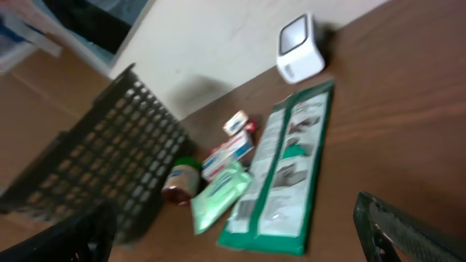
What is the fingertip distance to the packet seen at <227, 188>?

11.9 inches.

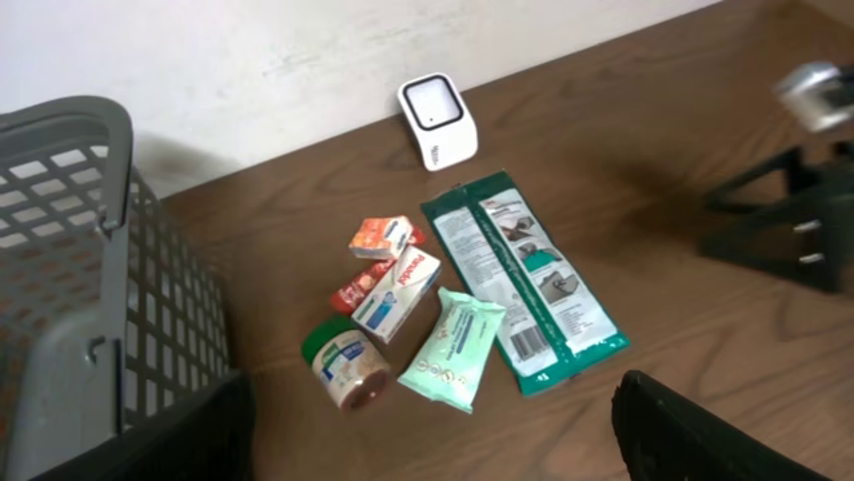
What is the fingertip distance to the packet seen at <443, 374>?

15.6 inches.

